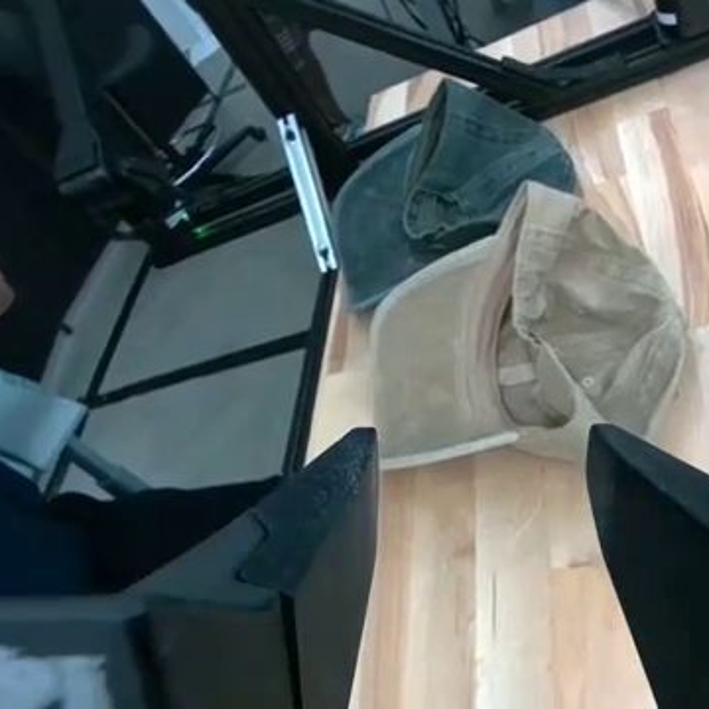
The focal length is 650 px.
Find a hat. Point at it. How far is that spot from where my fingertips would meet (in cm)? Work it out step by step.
Where the fingertips would meet: pixel (496, 461), depth ≈ 10.9 cm
Hat: pixel (530, 333), depth ≈ 42.6 cm
Ahead = object depth − fingertip depth = 42.6 − 10.9 = 31.7 cm
Right of the fingertips ≈ 5.3 cm
Down from the fingertips ≈ -3.0 cm
Distance = √(ahead² + right² + down²) = √(31.7² + 5.3² + (-3.0)²) = 32.3 cm
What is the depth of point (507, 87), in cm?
58.3
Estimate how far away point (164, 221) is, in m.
0.744
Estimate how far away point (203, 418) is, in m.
2.010
